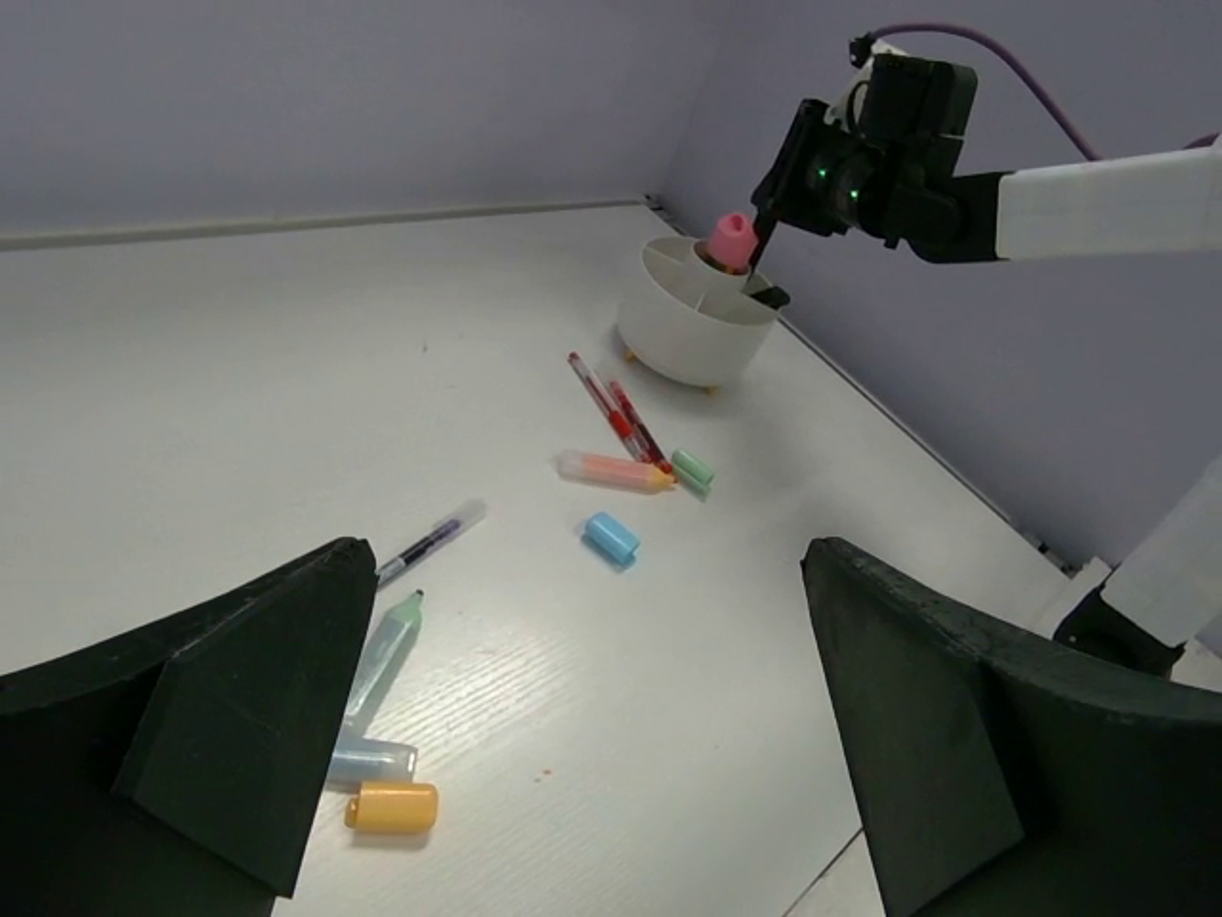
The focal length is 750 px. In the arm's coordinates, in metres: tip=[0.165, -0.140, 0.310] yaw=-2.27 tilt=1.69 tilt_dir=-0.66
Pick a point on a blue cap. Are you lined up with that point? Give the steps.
Blue cap: pixel (608, 535)
Spot straight below the gripper: below the image
Gap right in the image ≈ 0.100 m
Gap up in the image ≈ 0.275 m
Image right, in the arm's axes = (cos(yaw), sin(yaw)) = (cos(-2.27), sin(-2.27)) = (-0.644, -0.765)
Image up, in the arm's axes = (-sin(yaw), cos(yaw)) = (0.765, -0.644)
Move = gap right * image right + gap up * image up = 0.100 * (-0.644, -0.765) + 0.275 * (0.765, -0.644) = (0.146, -0.254) m
Target = tip + move = (0.165, -0.140) + (0.146, -0.254) = (0.311, -0.394) m
Length of the move = sqrt(0.146^2 + (-0.254)^2) = 0.293 m
Lined up (within 0.02 m)? 0.293 >= 0.02, so no
